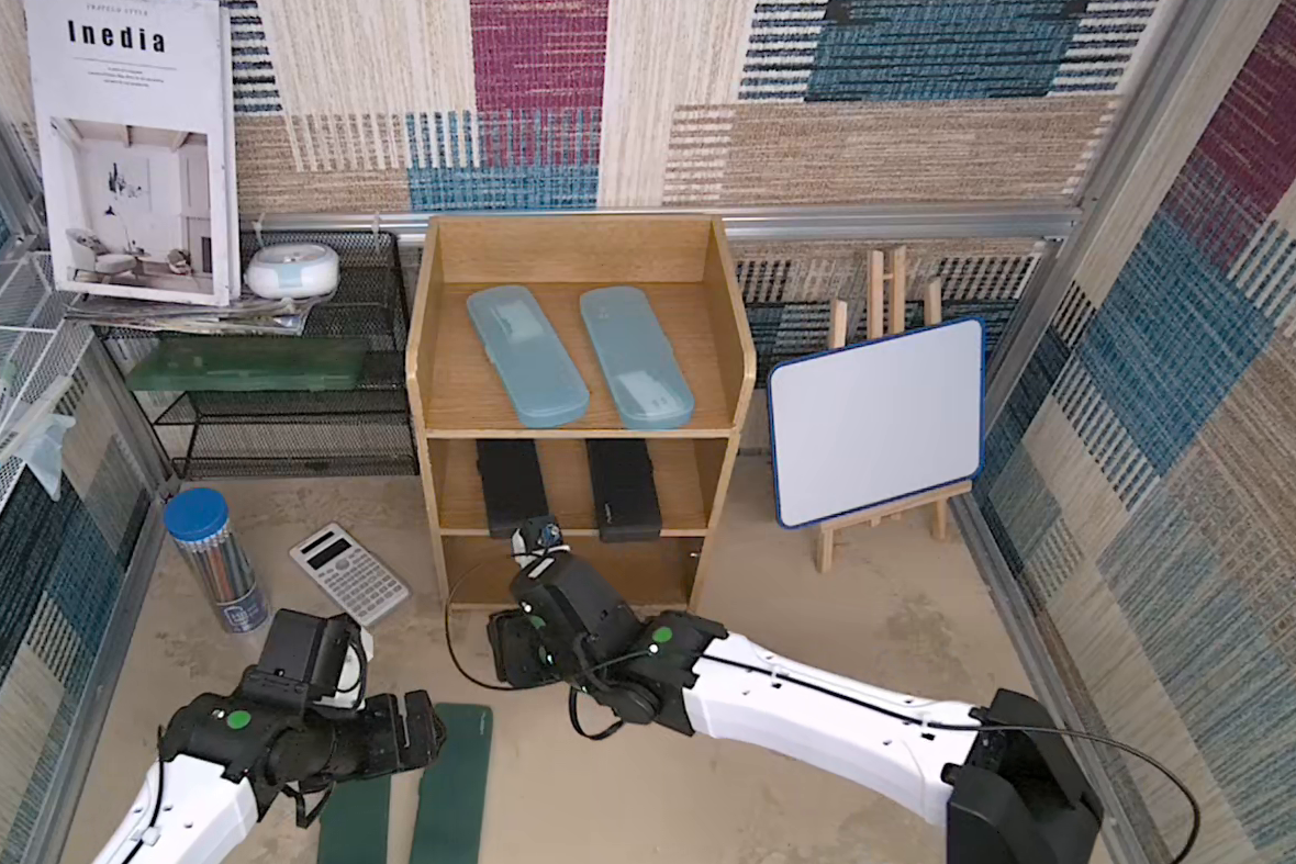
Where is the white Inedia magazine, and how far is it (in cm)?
(137, 86), 77.2 cm
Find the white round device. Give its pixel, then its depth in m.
(283, 269), 0.885 m
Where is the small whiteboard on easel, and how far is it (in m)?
(857, 428), 1.005 m
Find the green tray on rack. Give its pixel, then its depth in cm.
(175, 361), 100.9 cm
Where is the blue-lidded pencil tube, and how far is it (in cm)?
(198, 519), 90.9 cm
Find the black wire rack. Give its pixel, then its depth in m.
(200, 432), 1.183 m
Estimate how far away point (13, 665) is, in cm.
91.9
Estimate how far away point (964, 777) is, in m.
0.46
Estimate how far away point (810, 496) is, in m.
1.03
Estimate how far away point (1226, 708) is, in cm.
80.0
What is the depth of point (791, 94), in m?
0.87
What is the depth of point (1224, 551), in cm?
80.0
